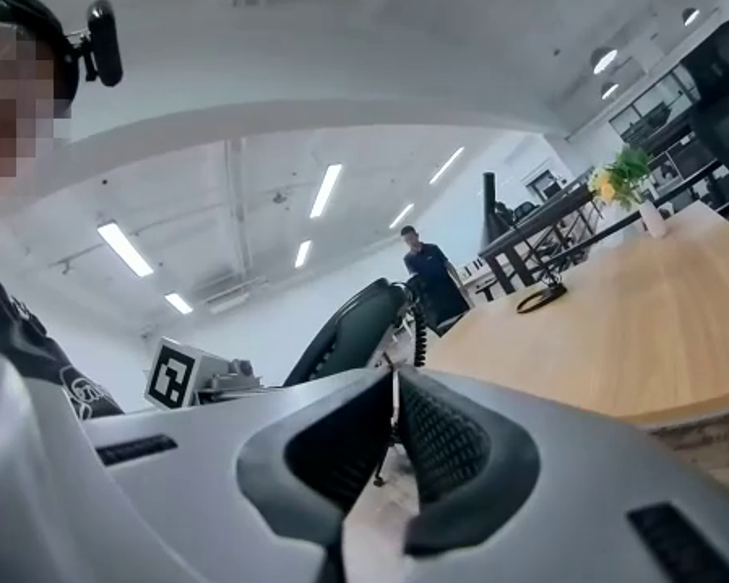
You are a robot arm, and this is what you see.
Q: I need to know which is nearer the camera, the point at 247,296 or the point at 330,187. Format: JSON
A: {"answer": "point at 330,187"}
Q: What is the depth value of the point at 320,138? Report lengths in metres. Format: JSON
A: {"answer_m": 2.93}
Q: Find the distance between the point at 221,57 and the point at 330,187. Report lengths in metres. Format: JSON
A: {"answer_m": 2.35}
Q: What distance is there between the point at 392,257 and the point at 530,163? Report lengths in metres. Format: JSON
A: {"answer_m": 3.90}
Q: Do you think the point at 221,57 or the point at 392,257 is closer to the camera? Format: JSON
A: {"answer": "point at 221,57"}
Q: Say which is nearer to the lens: the point at 530,163 or the point at 585,401. Format: JSON
A: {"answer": "point at 585,401"}
Q: I'm wondering how far the point at 247,296 is from the point at 585,401. Report lengths in metres. Format: JSON
A: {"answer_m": 5.64}
